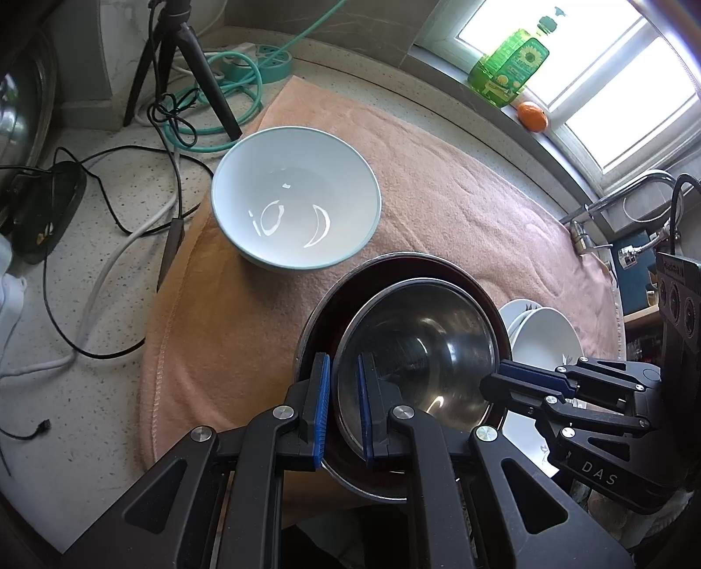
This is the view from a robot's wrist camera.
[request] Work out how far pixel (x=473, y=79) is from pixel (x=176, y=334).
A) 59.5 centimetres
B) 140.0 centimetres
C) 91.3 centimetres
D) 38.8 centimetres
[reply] A
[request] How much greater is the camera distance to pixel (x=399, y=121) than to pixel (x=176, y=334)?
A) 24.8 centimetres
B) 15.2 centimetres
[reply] B
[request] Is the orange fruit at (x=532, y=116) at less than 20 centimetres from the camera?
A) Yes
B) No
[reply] B
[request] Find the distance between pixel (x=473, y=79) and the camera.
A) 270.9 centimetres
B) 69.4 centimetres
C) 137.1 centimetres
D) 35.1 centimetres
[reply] D
